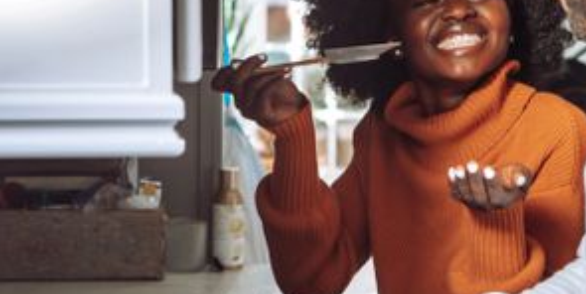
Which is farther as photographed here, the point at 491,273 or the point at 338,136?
the point at 338,136

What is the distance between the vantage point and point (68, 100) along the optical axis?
138 cm

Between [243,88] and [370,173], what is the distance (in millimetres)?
265

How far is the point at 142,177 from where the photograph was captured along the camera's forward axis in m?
3.30

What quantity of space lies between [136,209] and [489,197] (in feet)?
3.70

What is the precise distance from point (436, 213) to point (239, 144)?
0.98 metres

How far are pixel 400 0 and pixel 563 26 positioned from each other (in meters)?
0.28

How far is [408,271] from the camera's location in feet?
7.95

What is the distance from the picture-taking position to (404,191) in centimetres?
246

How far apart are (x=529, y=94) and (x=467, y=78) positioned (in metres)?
0.10

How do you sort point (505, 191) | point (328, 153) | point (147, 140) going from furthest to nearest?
point (328, 153)
point (505, 191)
point (147, 140)

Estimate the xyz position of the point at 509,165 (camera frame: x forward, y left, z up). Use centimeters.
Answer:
(228, -33, -3)

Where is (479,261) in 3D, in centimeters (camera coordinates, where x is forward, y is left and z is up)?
(232, -29, -18)

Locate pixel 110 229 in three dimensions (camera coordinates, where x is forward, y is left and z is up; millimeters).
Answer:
(3103, 374, -170)

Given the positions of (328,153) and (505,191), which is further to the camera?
(328,153)

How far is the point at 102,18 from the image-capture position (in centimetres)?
139

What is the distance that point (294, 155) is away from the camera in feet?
8.12

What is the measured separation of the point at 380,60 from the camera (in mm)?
2630

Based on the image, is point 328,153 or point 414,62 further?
point 328,153

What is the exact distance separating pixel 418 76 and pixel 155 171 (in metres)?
0.98

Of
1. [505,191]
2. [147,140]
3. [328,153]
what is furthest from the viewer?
[328,153]

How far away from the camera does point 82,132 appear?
4.57 ft

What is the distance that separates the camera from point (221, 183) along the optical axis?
3.24 meters
